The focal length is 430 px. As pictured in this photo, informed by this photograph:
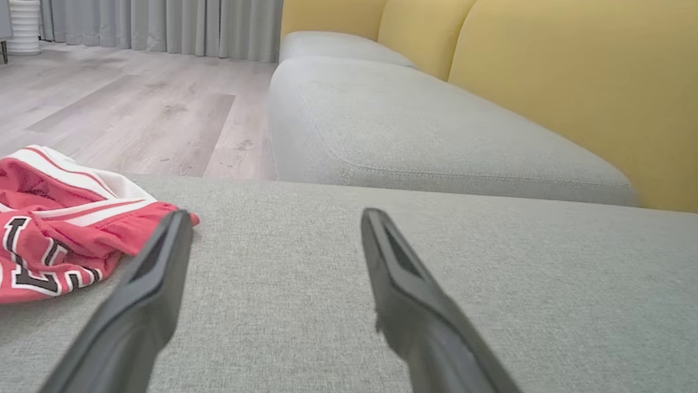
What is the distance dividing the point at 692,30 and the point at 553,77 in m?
0.340

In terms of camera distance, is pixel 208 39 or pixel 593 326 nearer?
pixel 593 326

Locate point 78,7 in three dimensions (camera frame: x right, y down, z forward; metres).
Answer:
(-2.206, -1.567, 3.128)

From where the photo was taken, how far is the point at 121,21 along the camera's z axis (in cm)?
324.6

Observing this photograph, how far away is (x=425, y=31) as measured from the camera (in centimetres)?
197.1

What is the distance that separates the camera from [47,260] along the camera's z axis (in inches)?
9.09

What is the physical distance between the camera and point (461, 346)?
0.072 meters

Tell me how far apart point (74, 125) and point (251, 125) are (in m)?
0.730

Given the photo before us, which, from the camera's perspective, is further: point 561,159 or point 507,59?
point 507,59

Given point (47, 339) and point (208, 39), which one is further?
point (208, 39)

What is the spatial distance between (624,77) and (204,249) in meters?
0.923

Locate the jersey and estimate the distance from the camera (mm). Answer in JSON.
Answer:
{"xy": [18, 240], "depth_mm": 216}

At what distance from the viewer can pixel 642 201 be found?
839mm

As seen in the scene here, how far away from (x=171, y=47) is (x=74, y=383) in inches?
152.60

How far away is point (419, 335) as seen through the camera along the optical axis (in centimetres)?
7.8

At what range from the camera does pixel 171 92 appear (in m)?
2.199

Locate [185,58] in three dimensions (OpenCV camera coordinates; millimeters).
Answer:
(-1312, -1120, 3261)

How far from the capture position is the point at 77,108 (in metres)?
1.707
